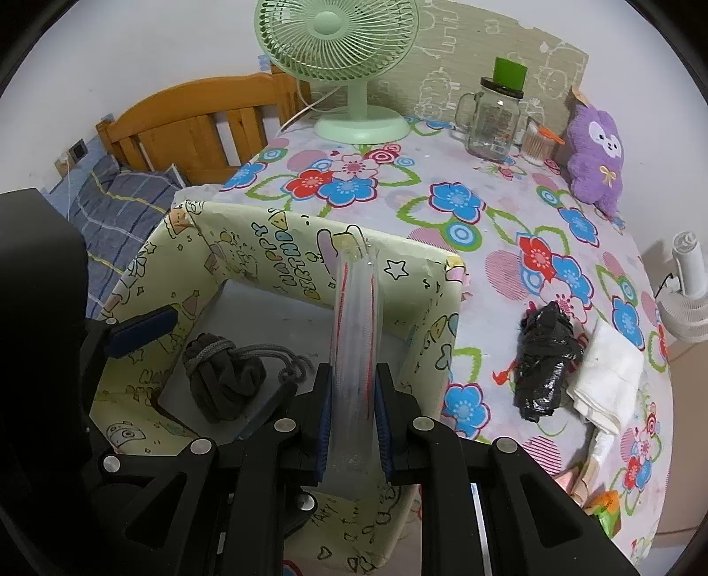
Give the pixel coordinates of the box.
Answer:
[412,355]

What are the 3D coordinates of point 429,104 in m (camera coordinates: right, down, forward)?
(0.161, -0.409, 0.435)

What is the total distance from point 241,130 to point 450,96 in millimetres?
508

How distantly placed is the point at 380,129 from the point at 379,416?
442 millimetres

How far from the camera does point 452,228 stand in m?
0.281

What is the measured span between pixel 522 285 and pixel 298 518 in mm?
273

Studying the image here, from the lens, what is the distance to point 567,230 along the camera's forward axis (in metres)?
0.288

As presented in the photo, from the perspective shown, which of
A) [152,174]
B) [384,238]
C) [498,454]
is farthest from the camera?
[152,174]

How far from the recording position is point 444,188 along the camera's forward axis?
32.1 cm

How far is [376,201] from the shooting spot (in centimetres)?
30.6

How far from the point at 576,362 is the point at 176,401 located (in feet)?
1.056

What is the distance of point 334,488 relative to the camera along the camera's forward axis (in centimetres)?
14.9

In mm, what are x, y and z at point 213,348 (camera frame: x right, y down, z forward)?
(-92, 30, 164)

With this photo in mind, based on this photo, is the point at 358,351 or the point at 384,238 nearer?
the point at 358,351

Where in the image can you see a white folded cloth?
(609,377)

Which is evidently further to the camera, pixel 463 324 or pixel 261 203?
pixel 261 203

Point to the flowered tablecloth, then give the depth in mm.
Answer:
(487,213), 296 mm

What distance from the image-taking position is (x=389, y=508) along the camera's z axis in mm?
84

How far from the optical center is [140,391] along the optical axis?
14.9 cm

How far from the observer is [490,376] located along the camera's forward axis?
0.195m

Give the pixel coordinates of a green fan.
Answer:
(345, 58)
